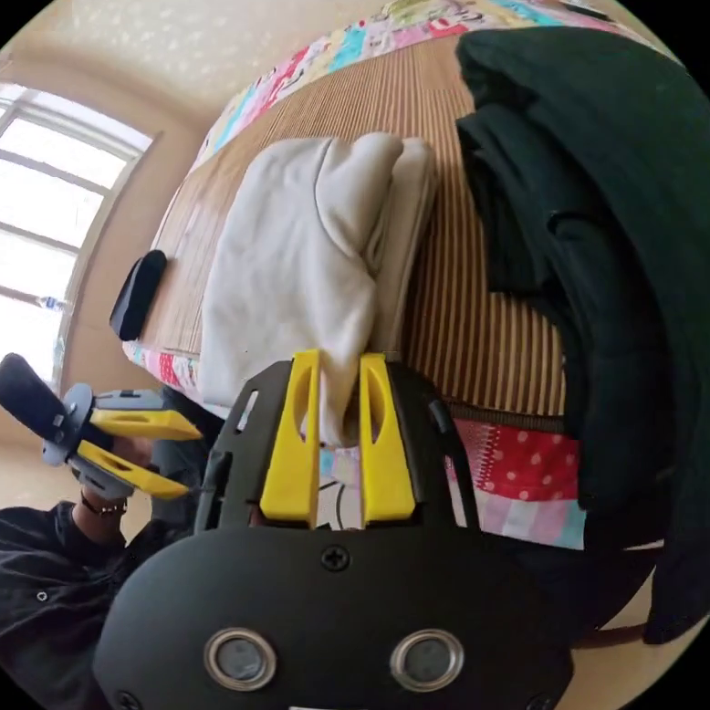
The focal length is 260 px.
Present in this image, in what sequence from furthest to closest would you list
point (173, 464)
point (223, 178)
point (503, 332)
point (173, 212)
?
point (173, 212) → point (223, 178) → point (173, 464) → point (503, 332)

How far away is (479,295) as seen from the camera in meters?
0.240

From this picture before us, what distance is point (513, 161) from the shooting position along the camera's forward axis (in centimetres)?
15.0

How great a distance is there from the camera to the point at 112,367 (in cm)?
128.6

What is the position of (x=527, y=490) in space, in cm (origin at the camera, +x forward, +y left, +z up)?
(19.3, -16.8, -12.6)

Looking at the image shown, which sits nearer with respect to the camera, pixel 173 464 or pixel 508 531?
pixel 508 531

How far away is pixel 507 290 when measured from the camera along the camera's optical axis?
211 mm

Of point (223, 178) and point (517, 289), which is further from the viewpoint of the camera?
point (223, 178)

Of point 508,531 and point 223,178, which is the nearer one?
point 508,531

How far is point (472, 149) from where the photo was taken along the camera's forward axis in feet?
0.692

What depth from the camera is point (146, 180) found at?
1.229m

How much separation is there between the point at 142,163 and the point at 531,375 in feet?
8.132

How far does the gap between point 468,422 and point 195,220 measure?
102.7 centimetres

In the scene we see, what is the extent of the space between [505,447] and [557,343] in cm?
10.6

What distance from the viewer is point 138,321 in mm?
804

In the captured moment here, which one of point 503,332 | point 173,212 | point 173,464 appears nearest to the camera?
point 503,332

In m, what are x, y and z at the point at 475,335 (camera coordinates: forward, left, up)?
(0.235, -0.118, 0.019)

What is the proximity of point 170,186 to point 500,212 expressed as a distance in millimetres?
2250

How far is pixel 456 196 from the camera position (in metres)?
0.272

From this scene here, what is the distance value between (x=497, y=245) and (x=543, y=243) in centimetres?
5.7

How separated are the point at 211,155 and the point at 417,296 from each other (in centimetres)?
140.8

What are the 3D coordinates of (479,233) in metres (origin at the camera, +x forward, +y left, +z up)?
(0.252, -0.142, 0.135)

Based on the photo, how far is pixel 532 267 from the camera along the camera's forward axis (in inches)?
7.49
